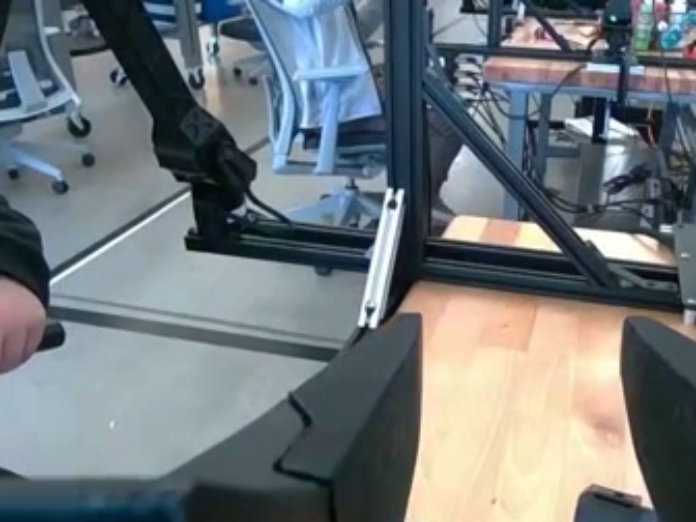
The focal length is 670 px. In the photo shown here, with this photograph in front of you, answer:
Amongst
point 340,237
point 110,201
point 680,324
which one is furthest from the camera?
point 110,201

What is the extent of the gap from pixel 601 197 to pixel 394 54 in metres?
2.314

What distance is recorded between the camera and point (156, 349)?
2.190 metres

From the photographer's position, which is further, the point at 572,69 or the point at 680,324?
the point at 572,69

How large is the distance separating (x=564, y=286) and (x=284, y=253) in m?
0.333

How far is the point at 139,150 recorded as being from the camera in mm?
3964

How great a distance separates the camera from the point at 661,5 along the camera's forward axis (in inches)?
76.40

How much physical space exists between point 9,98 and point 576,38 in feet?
8.871

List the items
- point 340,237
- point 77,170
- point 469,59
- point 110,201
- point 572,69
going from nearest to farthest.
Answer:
point 340,237
point 572,69
point 469,59
point 110,201
point 77,170

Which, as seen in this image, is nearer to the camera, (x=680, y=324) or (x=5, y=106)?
(x=680, y=324)

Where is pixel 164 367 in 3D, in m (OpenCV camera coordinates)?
(-0.521, 0.309, 2.107)

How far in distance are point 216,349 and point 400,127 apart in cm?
158.8

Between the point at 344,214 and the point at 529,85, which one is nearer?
the point at 529,85

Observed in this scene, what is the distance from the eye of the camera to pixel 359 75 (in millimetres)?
2027

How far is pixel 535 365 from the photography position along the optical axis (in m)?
0.607

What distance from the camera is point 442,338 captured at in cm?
65.8

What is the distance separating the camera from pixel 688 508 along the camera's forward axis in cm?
7.8

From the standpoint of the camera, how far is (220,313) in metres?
2.350

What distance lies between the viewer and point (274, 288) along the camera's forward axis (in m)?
2.488

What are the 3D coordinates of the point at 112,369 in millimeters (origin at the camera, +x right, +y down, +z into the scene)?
(-667, 313, 2119)

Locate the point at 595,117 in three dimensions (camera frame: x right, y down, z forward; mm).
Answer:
(1218, -710, 3149)

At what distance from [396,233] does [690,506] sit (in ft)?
2.092

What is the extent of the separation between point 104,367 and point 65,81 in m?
1.960
